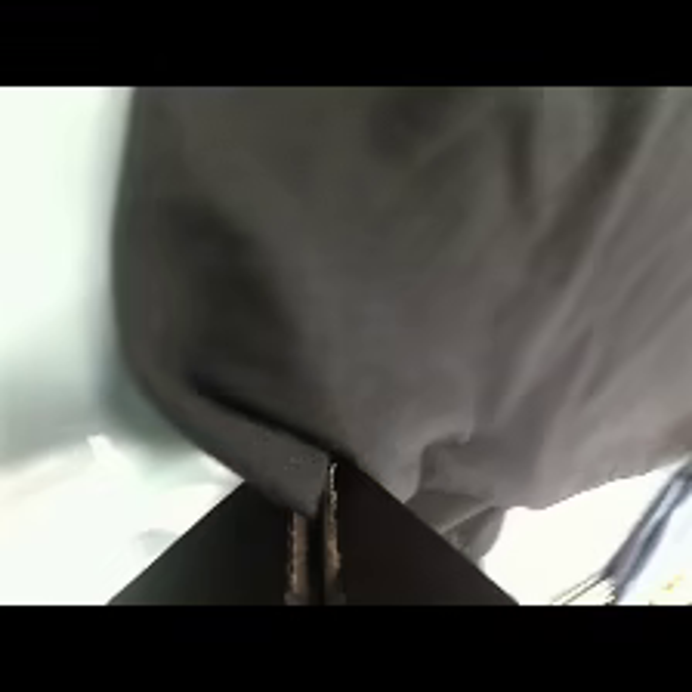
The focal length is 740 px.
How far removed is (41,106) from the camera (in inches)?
4.07

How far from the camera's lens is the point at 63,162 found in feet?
0.359

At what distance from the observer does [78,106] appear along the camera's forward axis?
10.7 centimetres

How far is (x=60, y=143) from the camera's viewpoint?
0.353 ft
